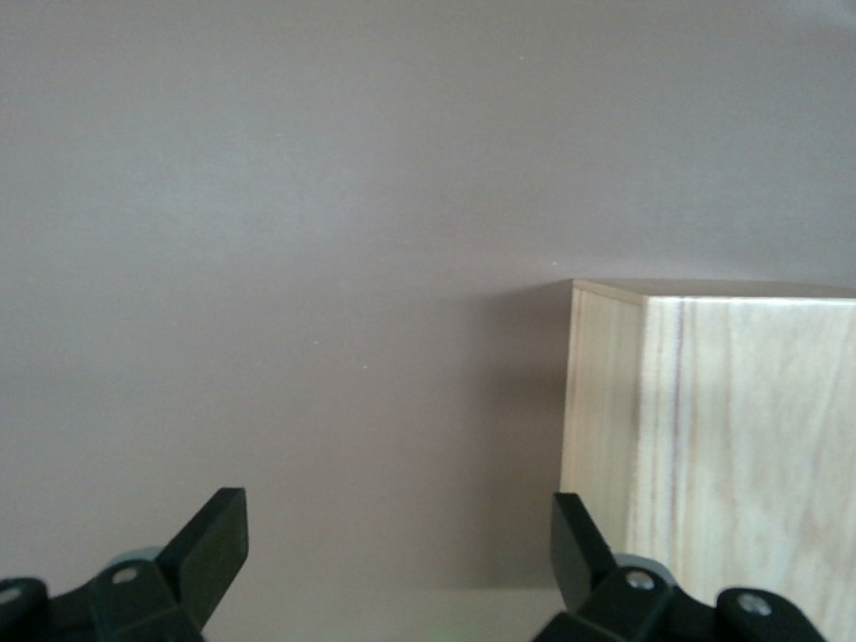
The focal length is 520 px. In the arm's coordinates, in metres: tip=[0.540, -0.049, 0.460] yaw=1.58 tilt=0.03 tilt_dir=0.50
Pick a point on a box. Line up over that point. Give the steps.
Box: at (724, 442)
Spot straight below the gripper: (418, 334)
Gap right in the image ≈ 0.258 m
Gap up in the image ≈ -0.071 m
Image right, in the arm's axes = (cos(yaw), sin(yaw)) = (cos(1.58), sin(1.58)) = (-0.009, 1.000)
Image up, in the arm's axes = (-sin(yaw), cos(yaw)) = (-1.000, -0.009)
Move = gap right × image right + gap up × image up = 0.258 × (-0.009, 1.000) + (-0.071) × (-1.000, -0.009) = (0.069, 0.259) m
Target = tip + move = (0.540, -0.049) + (0.069, 0.259) = (0.609, 0.210) m
Length of the move = √(0.069² + 0.259²) = 0.268 m
Lined up before the move (within 0.02 m)? 0.268 ≥ 0.02, so no
